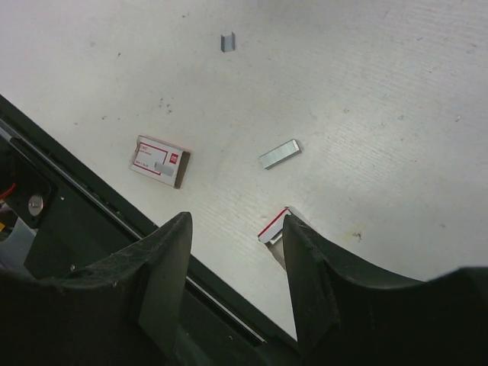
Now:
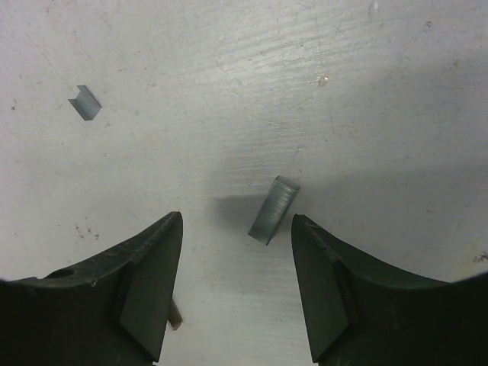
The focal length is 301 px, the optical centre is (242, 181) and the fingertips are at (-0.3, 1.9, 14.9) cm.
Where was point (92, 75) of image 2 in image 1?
[242, 32]
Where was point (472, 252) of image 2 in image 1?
[354, 229]
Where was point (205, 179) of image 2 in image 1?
[257, 118]
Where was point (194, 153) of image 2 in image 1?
[263, 103]
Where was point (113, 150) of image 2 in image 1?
[221, 74]
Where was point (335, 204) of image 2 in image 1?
[312, 169]
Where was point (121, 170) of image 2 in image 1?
[217, 86]
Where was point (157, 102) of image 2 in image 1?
[264, 67]
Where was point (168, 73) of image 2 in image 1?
[281, 59]
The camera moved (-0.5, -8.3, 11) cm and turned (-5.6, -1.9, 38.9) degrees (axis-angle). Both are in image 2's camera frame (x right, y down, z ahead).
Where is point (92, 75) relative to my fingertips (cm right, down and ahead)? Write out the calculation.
In image 1: (242, 32)
Lens distortion: small
Without the rotation = (242, 32) rotated by (5.6, 1.9, -38.9) degrees = (144, 29)
Parallax in x = 144 − 92 = 52 px
Pixels from centre = 144 − 242 = -98 px
Depth = (focal length × move right − pixels from centre × move ahead) / parallax = (301 × (-0.5) − (-98) × 11) / 52 = (-150.5 − (-1078)) / 52 = 927.5 / 52 = 17.8 cm
Right of the camera = (x − centre x) × depth / focal length = (92 − 242) × 17.8 / 301 = -8.9 cm
Down from the camera = (y − centre y) × depth / focal length = (75 − 181) × 17.8 / 301 = -6.3 cm
From the fingertips = (right, down, depth) − fingertips = (-8.9, -6.3, 17.8) − (-0.3, 1.9, 14.9) = (-8.6, -8.2, 2.9) cm
Between the fingers? no
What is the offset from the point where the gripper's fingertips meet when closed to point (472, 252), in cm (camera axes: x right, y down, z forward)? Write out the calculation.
In image 1: (354, 229)
Lens distortion: small
Without the rotation = (354, 229) rotated by (5.6, 1.9, -38.9) degrees = (361, 117)
Parallax in y = 117 − 252 = -135 px
Pixels from centre = 117 − 181 = -64 px
Depth = (focal length × move down − pixels from centre × move ahead) / parallax = (301 × (-8.3) − (-64) × 11) / (-135) = (-2498.3 − (-704)) / (-135) = -1794.3 / (-135) = 13.3 cm
Right of the camera ≈ 10.3 cm
Down from the camera ≈ 3.2 cm
From the fingertips = (right, down, depth) − fingertips = (10.3, 3.2, 13.3) − (-0.3, 1.9, 14.9) = (10.6, 1.3, -1.6) cm
Between the fingers? no
